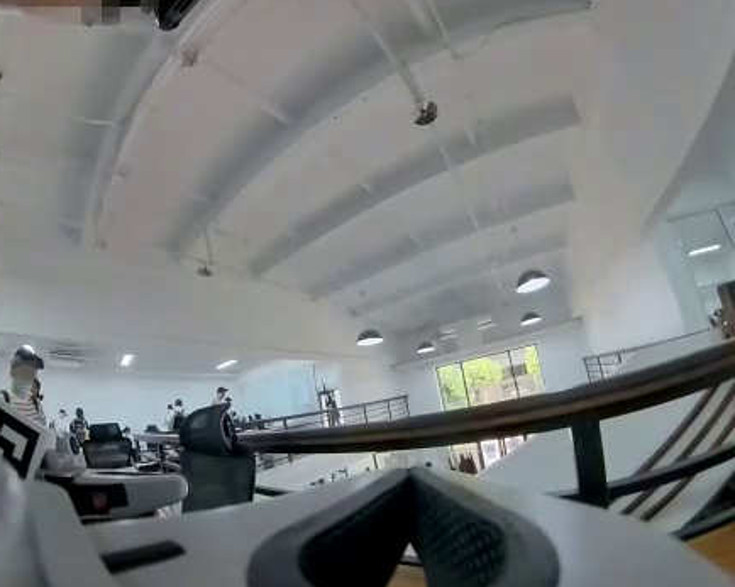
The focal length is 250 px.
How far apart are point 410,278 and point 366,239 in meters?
1.383

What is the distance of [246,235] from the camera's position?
154.90 inches

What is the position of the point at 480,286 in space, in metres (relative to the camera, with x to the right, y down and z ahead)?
(2.489, -0.206, 5.367)

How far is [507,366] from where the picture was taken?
192.72 inches

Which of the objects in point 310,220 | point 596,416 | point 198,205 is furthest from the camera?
point 310,220

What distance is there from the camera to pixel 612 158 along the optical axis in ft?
6.308

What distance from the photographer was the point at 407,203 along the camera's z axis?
146.99 inches

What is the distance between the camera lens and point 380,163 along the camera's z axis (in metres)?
3.136

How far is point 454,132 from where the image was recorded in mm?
2743

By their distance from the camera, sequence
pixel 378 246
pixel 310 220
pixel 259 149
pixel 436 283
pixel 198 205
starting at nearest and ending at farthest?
1. pixel 259 149
2. pixel 198 205
3. pixel 310 220
4. pixel 378 246
5. pixel 436 283

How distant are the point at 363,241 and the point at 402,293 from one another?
1711 mm

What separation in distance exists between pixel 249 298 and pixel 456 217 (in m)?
3.991

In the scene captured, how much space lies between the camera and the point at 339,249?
4.570m

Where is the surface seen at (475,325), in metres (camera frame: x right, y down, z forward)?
(2.472, 0.699, 5.510)

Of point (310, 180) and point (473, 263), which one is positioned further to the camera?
point (473, 263)

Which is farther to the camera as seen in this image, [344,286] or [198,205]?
[344,286]

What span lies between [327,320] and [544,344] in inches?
191.12

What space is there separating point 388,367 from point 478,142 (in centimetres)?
482.9

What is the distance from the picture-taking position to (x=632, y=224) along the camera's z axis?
198.1 cm

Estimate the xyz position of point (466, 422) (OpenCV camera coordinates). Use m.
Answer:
(0.214, 0.280, 0.482)

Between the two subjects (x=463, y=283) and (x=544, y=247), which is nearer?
(x=544, y=247)

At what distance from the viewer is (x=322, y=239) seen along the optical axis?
4.266 meters

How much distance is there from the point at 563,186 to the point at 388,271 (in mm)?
3449
